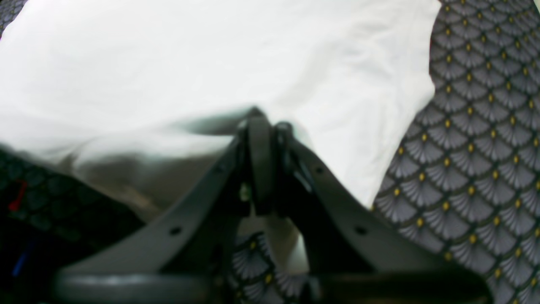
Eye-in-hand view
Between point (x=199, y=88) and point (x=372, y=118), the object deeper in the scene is point (x=199, y=88).
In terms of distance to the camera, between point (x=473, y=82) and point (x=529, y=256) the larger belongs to point (x=473, y=82).
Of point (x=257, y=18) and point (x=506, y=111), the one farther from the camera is point (x=257, y=18).
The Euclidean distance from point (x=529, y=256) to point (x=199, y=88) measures 13 in.
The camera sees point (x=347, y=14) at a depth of 11 in.
